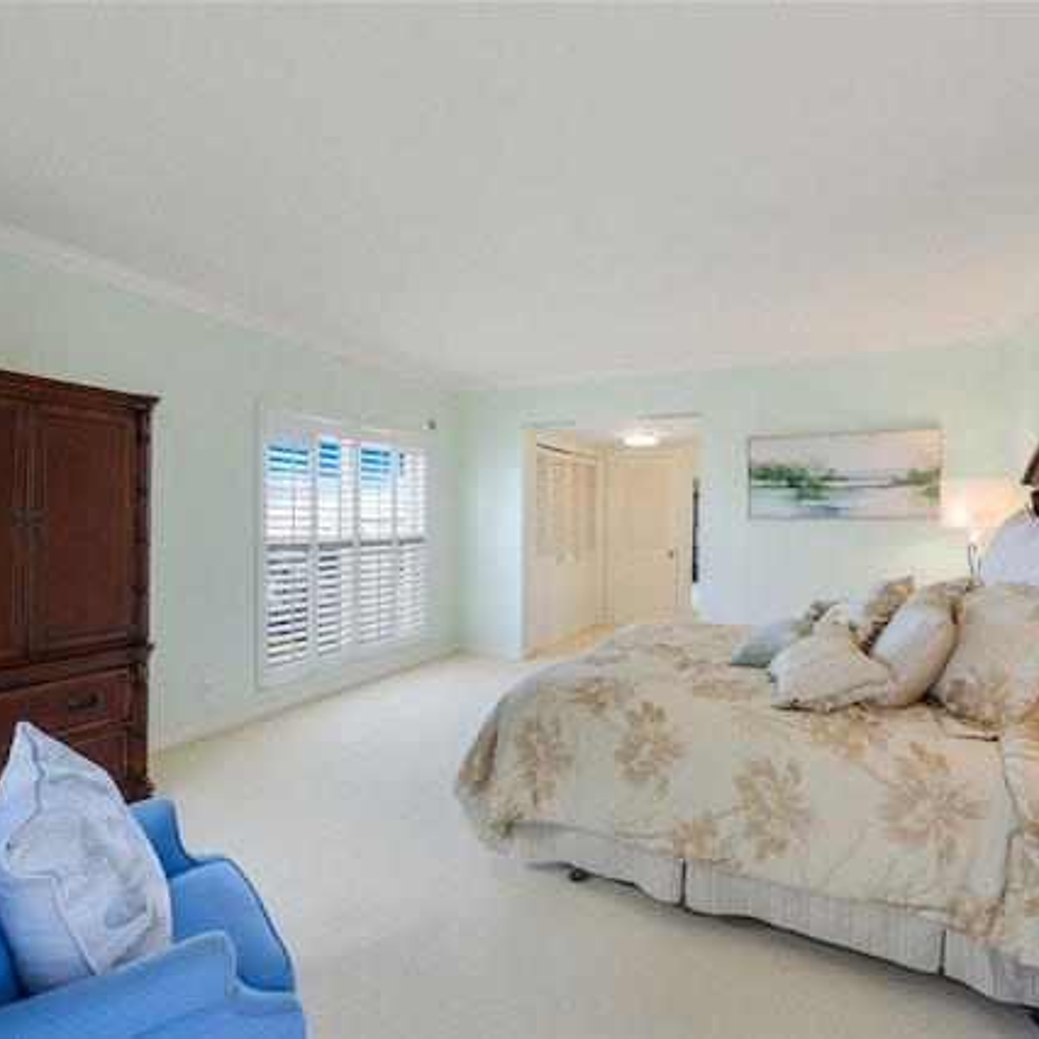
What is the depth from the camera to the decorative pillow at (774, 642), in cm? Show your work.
Edge pixels: (737, 667), (799, 617)
Real size parallel to the image plane ≈ 31.8 cm
Size in pixels = sqrt((799 - 737)^2 + (667 - 617)^2) = 80 px
Focal length ≈ 670 px
Depth = focal length * real size / size in pixels = 670 * 31.8 / 80 = 266.3 cm
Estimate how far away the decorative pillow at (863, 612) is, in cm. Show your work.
Edge pixels: (811, 631), (914, 582)
Real size parallel to the image plane ≈ 42.9 cm
Size in pixels = sqrt((914 - 811)^2 + (631 - 582)^2) = 114 px
Depth = focal length * real size / size in pixels = 670 * 42.9 / 114 = 252.1 cm
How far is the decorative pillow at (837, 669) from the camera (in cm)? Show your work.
Edge pixels: (774, 701), (890, 672)
Real size parallel to the image plane ≈ 37.4 cm
Size in pixels = sqrt((890 - 774)^2 + (701 - 672)^2) = 120 px
Depth = focal length * real size / size in pixels = 670 * 37.4 / 120 = 208.8 cm
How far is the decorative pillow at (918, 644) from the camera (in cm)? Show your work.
Edge pixels: (951, 581), (880, 706)
Real size parallel to the image plane ≈ 44.2 cm
Size in pixels = sqrt((951 - 880)^2 + (706 - 581)^2) = 144 px
Depth = focal length * real size / size in pixels = 670 * 44.2 / 144 = 205.7 cm
